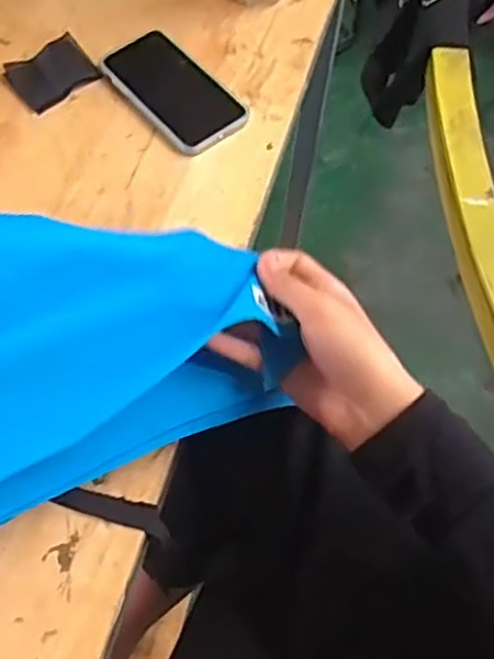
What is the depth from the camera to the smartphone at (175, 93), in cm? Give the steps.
Edge pixels: (126, 44), (221, 140)
Real size across the view ~ 12.3 cm
Size in pixels = sqrt((221 - 126)**2 + (140 - 44)**2) = 135 px
Focal length ~ 710 px
Distance from the camera = focal length * real size / size in pixels = 710 * 12.3 / 135 = 64.7 cm
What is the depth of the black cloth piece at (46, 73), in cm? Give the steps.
Edge pixels: (13, 94), (85, 53)
Real size across the view ~ 7.8 cm
Size in pixels = sqrt((85 - 13)**2 + (94 - 53)**2) = 83 px
Distance from the camera = focal length * real size / size in pixels = 710 * 7.8 / 83 = 66.7 cm
